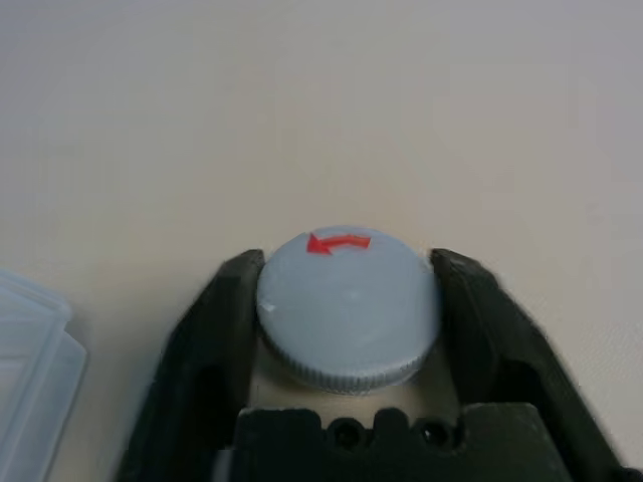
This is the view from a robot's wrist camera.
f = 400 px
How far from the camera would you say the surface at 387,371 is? The surface at 387,371 sits about 94 millimeters away.
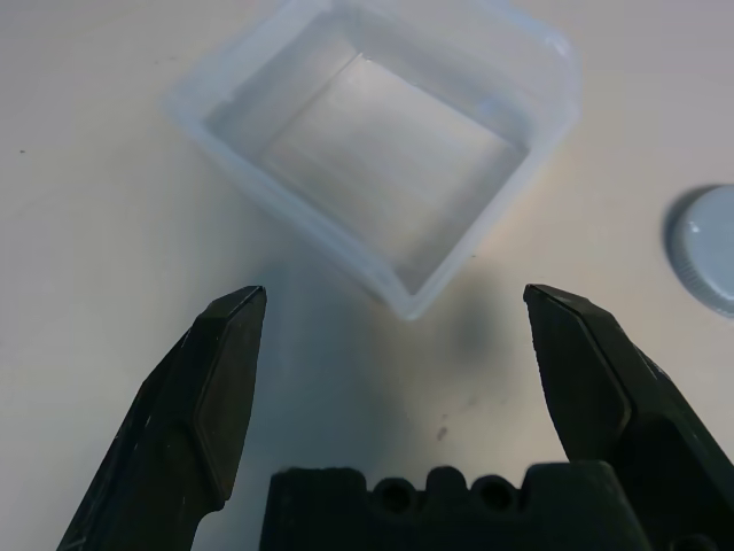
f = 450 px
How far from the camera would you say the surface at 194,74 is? The surface at 194,74 sits about 206 millimeters away.
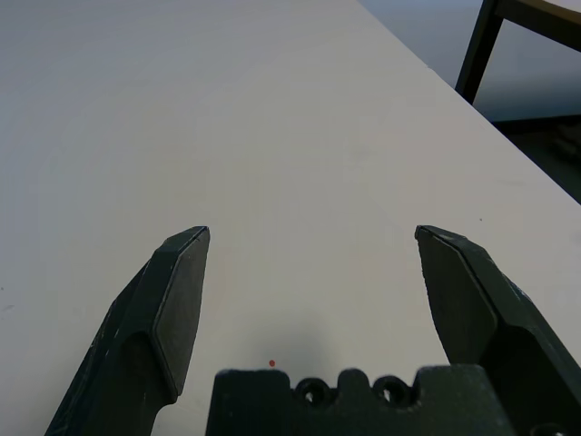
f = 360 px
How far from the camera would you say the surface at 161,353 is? The surface at 161,353 sits about 79 millimeters away.
